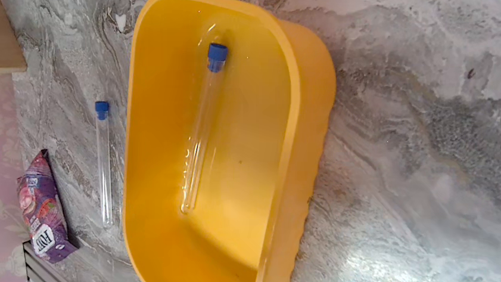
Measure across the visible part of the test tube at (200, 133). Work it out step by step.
Actual size ~ 16.1 cm
Edges: (184, 213), (219, 44)
Size in pixels = sqrt((219 - 184)**2 + (213 - 44)**2) = 173 px
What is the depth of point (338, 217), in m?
0.29
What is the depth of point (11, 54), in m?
0.66
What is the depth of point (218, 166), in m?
0.36
